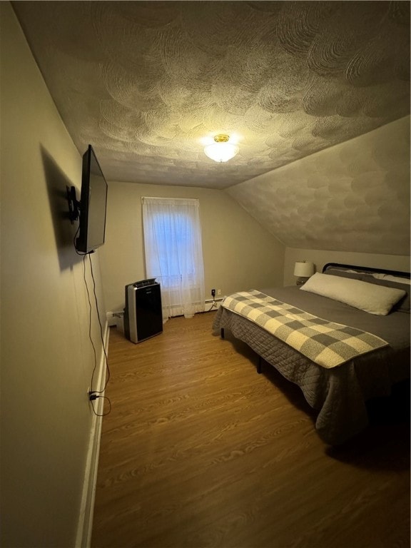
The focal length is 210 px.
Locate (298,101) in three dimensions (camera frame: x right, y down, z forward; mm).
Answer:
(559, -1035, 1260)

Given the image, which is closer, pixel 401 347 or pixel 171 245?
pixel 401 347

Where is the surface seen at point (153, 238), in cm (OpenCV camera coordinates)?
(-81, -55, 328)

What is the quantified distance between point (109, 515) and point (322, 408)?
1.38 meters

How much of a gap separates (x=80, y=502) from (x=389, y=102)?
281 centimetres

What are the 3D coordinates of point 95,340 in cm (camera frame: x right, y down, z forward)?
(-106, 64, 202)

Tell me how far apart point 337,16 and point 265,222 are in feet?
10.3

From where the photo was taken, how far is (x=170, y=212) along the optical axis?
3332mm

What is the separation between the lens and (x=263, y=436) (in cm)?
153

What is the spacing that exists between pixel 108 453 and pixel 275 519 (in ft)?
3.50

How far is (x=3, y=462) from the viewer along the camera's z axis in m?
0.49

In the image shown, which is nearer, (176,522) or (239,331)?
(176,522)

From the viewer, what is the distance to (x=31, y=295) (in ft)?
2.41

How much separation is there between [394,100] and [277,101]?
0.71m

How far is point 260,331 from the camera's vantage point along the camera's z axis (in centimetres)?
205

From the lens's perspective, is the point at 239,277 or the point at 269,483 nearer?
the point at 269,483

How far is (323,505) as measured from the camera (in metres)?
1.14

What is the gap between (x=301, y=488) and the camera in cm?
122

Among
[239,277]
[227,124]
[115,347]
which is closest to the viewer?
[227,124]

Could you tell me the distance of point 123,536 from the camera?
1.04 metres

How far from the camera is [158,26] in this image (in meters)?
0.80

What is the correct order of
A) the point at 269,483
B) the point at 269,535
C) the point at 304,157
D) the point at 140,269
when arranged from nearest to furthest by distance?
the point at 269,535, the point at 269,483, the point at 304,157, the point at 140,269

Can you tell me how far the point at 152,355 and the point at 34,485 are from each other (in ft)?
6.37
